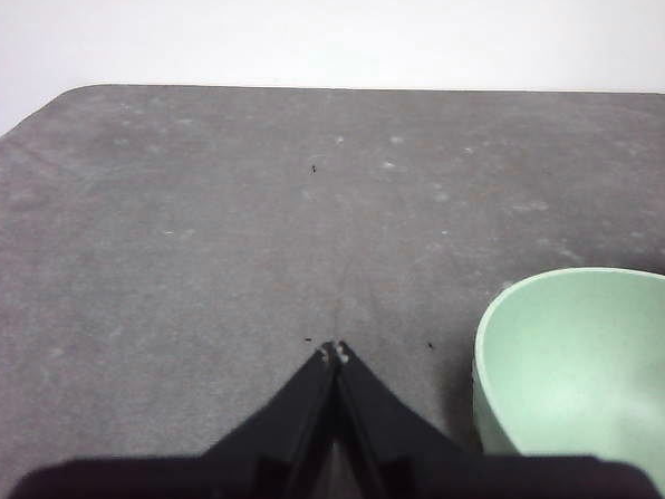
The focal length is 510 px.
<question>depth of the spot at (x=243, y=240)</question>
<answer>Approx. 40 centimeters</answer>
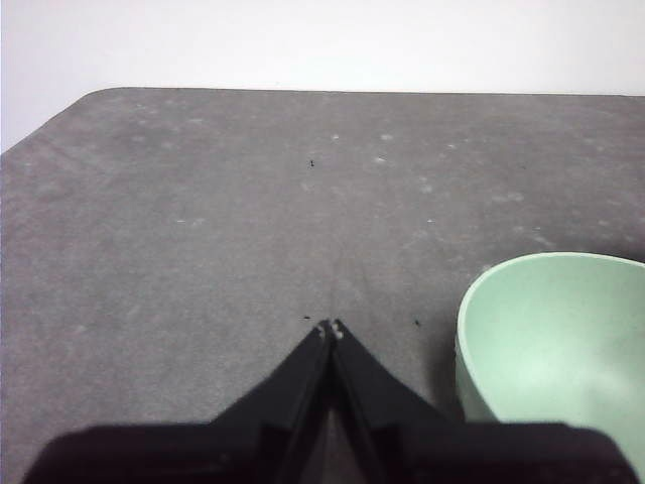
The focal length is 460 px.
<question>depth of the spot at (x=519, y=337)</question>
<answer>Approx. 25 centimeters</answer>
